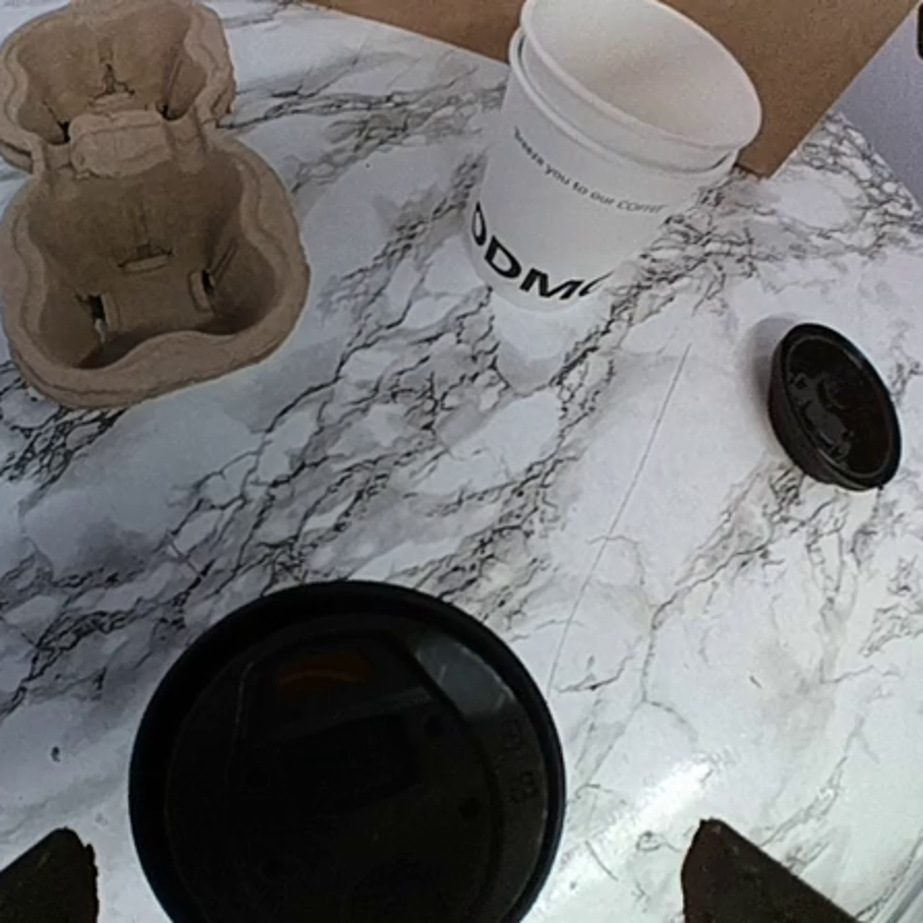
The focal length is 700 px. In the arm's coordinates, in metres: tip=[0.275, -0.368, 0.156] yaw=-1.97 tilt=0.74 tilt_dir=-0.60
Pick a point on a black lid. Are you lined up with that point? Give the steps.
Black lid: pixel (348, 781)
Going straight down, the gripper lands at: (364, 844)
Gap right in the picture ≈ -0.003 m
Gap up in the picture ≈ 0.012 m
Picture right, in the arm's axes = (cos(yaw), sin(yaw)) = (cos(-1.97), sin(-1.97)) = (-0.389, -0.921)
Picture up, in the arm's axes = (-sin(yaw), cos(yaw)) = (0.921, -0.389)
Move = gap right × picture right + gap up × picture up = -0.003 × (-0.389, -0.921) + 0.012 × (0.921, -0.389) = (0.012, -0.002) m
Target = tip + move = (0.275, -0.368) + (0.012, -0.002) = (0.287, -0.370) m
Distance to move = √(0.012² + (-0.002)²) = 0.012 m
Lined up (within 0.02 m)? 0.012 < 0.02, so yes
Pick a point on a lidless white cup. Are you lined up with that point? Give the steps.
Lidless white cup: pixel (568, 205)
Going straight down, the gripper lands at: (364, 844)
Gap right in the picture ≈ 0.079 m
Gap up in the picture ≈ 0.189 m
Picture right, in the arm's axes = (cos(yaw), sin(yaw)) = (cos(-1.97), sin(-1.97)) = (-0.389, -0.921)
Picture up, in the arm's axes = (-sin(yaw), cos(yaw)) = (0.921, -0.389)
Move = gap right × picture right + gap up × picture up = 0.079 × (-0.389, -0.921) + 0.189 × (0.921, -0.389) = (0.143, -0.146) m
Target = tip + move = (0.275, -0.368) + (0.143, -0.146) = (0.418, -0.514) m
Distance to move = √(0.143² + (-0.146)²) = 0.204 m
Lined up (within 0.02 m)? 0.204 ≥ 0.02, so no
